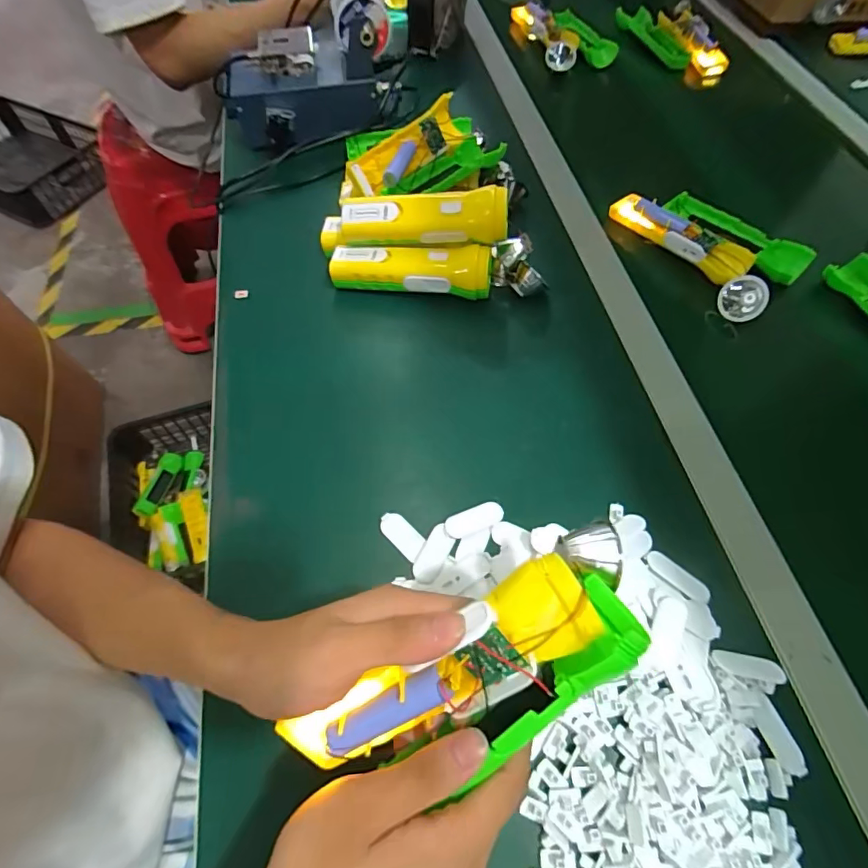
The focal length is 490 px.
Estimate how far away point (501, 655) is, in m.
0.21
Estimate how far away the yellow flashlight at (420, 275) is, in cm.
49.7
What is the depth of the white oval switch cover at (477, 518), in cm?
38.7
